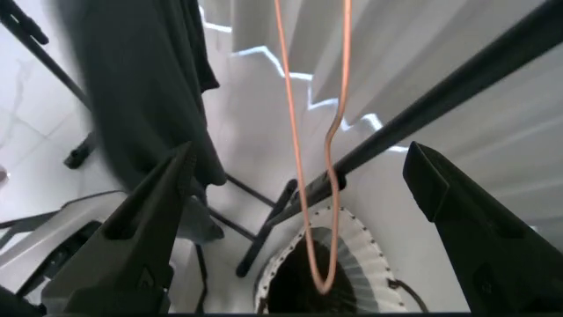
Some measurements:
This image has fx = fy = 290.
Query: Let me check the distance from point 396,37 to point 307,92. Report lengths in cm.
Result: I'd say 51.7 cm.
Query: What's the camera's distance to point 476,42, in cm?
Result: Its depth is about 71.2 cm.
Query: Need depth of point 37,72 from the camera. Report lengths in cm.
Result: Roughly 109.4 cm.
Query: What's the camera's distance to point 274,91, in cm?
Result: That's 124.7 cm.
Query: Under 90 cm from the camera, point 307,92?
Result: no
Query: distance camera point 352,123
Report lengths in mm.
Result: It's roughly 1243 mm from the lens.
